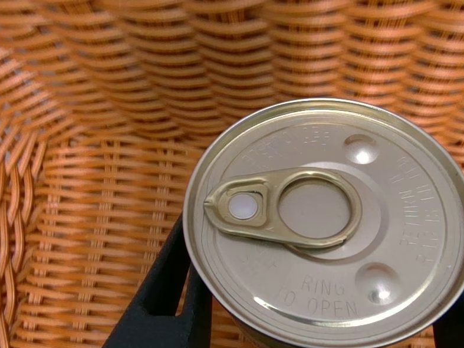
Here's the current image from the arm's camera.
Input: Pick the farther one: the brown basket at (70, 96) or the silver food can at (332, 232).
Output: The brown basket.
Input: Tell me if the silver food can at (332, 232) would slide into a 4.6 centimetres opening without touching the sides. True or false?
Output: False.
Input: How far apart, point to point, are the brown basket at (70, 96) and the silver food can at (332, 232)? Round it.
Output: ~0.13 metres.
